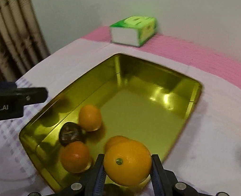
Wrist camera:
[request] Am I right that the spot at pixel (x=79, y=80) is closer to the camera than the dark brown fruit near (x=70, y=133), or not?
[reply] No.
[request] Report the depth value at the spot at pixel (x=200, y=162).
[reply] 16 centimeters.
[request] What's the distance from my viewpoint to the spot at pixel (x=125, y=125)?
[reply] 22 centimeters.
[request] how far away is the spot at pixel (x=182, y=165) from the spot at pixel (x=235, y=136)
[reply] 11 centimeters.
